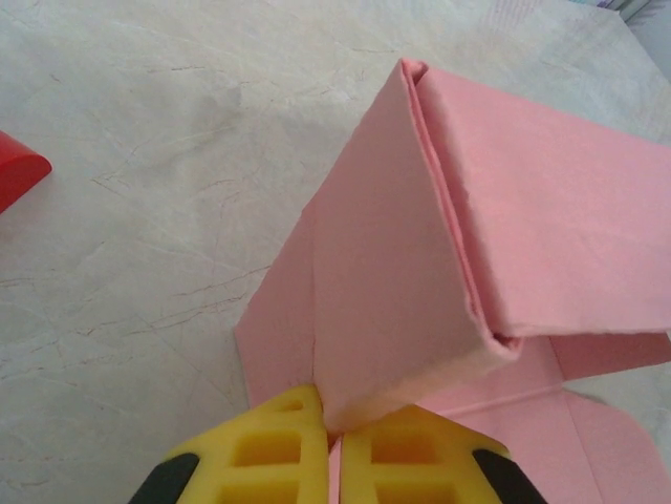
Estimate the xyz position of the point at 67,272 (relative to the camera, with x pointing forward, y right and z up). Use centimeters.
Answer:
(11.7, -7.5, -0.5)

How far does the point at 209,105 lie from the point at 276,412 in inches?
5.18

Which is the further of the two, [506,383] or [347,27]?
[347,27]

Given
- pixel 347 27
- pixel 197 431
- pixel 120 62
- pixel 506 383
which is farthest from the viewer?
pixel 347 27

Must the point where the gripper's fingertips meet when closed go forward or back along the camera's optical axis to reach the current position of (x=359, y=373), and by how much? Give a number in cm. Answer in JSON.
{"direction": "back", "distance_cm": 2.2}

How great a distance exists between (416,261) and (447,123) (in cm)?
2.4

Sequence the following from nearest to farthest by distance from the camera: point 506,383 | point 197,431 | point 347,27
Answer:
point 197,431 < point 506,383 < point 347,27

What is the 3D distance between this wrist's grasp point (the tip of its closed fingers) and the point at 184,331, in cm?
5.7

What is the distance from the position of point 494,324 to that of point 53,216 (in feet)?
0.415

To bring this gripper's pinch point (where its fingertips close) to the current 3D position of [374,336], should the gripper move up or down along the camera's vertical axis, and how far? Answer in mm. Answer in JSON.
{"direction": "up", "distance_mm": 21}

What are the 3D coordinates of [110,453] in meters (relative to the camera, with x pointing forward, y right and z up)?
(0.105, -0.056, -0.051)

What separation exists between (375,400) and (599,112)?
15.45 inches

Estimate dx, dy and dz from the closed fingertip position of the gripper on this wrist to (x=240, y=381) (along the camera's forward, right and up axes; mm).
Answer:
(34, -28, -4)

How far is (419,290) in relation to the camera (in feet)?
0.198

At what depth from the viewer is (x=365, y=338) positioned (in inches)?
2.79

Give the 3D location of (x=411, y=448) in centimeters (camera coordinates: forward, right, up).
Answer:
(7.1, 1.4, -3.4)

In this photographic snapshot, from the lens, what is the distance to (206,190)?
14.9 cm

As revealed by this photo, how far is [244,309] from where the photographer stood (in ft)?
0.449

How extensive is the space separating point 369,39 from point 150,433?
0.226 m

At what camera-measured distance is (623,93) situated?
403mm

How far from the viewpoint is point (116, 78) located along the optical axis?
151 millimetres

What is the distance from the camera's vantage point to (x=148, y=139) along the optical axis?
5.78 inches

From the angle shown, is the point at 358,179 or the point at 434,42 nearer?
the point at 358,179

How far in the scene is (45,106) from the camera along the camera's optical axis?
0.441 feet

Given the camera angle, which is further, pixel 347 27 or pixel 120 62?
pixel 347 27

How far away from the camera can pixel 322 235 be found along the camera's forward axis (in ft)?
0.299
